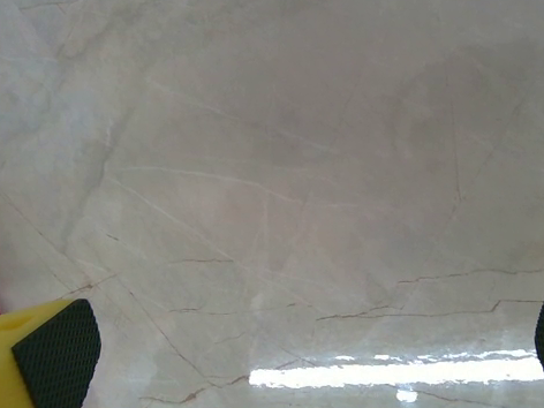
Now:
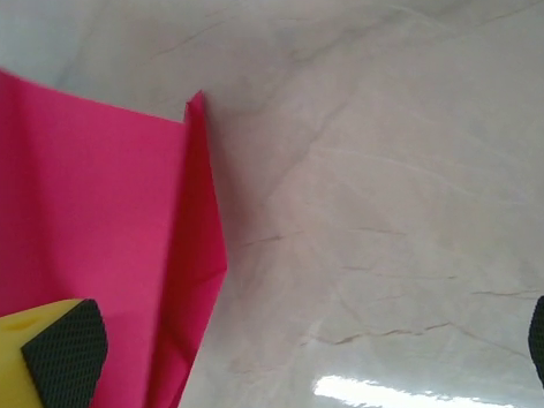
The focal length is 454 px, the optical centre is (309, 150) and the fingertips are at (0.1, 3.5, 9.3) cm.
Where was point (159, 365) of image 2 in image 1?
out of view
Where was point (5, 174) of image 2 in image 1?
out of view
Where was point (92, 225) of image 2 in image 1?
out of view
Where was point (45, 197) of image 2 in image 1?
out of view
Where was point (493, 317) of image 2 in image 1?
[343, 344]
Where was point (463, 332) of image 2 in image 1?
[316, 367]
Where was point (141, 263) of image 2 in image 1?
out of view
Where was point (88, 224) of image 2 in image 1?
out of view
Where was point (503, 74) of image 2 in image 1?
[306, 45]
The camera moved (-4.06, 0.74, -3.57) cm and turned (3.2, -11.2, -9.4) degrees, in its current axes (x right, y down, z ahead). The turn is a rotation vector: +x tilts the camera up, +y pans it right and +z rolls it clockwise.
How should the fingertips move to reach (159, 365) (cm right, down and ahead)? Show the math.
In image 1: out of view, so can't triangulate
Estimated depth: about 18.3 cm
Right of the camera = (x - centre x) * depth / focal length = (159 - 309) * 18.3 / 454 = -6.0 cm
Down from the camera = (y - centre y) * depth / focal length = (365 - 150) * 18.3 / 454 = 8.7 cm
Offset = (right, down, depth) - fingertips = (-6.0, 8.7, 18.3) - (0.1, 3.5, 9.3) = (-6.1, 5.2, 9.0) cm
If I closed now, would that point be between the fingertips? no
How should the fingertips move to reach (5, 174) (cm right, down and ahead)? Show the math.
In image 1: out of view, so can't triangulate
Estimated depth: about 17.5 cm
Right of the camera: about -11.9 cm
Down from the camera: about 0.9 cm
Offset = (right, down, depth) - fingertips = (-11.9, 0.9, 17.5) - (0.1, 3.5, 9.3) = (-12.0, -2.6, 8.2) cm
If I closed now, would that point be between the fingertips? no
